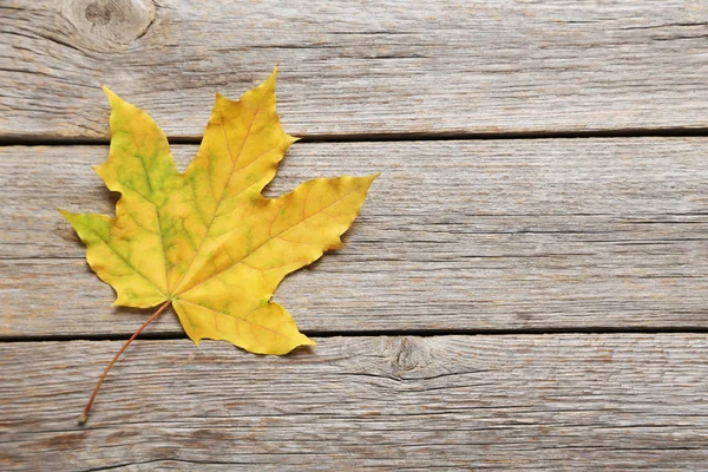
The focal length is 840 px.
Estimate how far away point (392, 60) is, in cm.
40.2
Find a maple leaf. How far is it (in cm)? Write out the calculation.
Location: (214, 222)
Endpoints: (60, 210), (339, 248)
Size in the image = sqrt((339 - 60)^2 + (248 - 210)^2) = 282 px
Physical size: about 12.4 cm
Depth = focal length * physical size / size in the image = 840 * 12.4 / 282 = 36.9 cm
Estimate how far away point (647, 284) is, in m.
0.391
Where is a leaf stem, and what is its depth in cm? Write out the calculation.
Location: (116, 358)
Endpoints: (79, 424), (168, 300)
Size in the image = sqrt((168 - 79)^2 + (424 - 300)^2) = 153 px
Physical size: about 6.8 cm
Depth = focal length * physical size / size in the image = 840 * 6.8 / 153 = 37.3 cm
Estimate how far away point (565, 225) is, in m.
0.393
